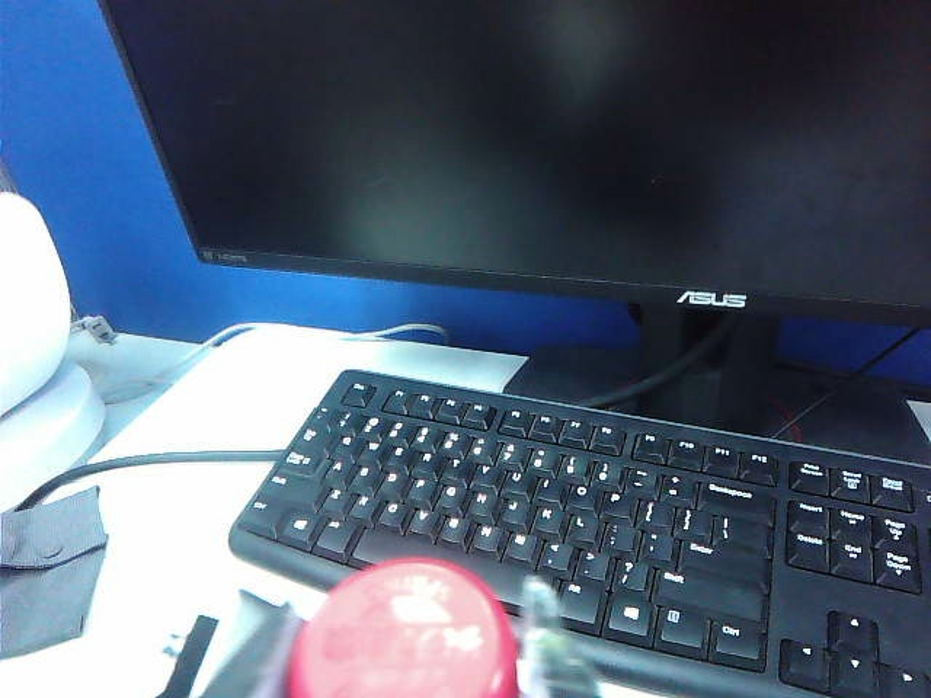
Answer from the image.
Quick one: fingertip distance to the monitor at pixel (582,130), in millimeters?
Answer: 241 mm.
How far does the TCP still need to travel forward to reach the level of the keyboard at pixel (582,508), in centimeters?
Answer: 19.9 cm.
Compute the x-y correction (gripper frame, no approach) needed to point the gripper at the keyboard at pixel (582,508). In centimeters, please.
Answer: 6.4 cm to the right and 18.0 cm down.
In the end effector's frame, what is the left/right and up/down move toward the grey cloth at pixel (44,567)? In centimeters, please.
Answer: 24.2 cm to the left and 22.6 cm down.
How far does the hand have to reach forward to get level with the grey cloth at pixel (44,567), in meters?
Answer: 0.191 m.
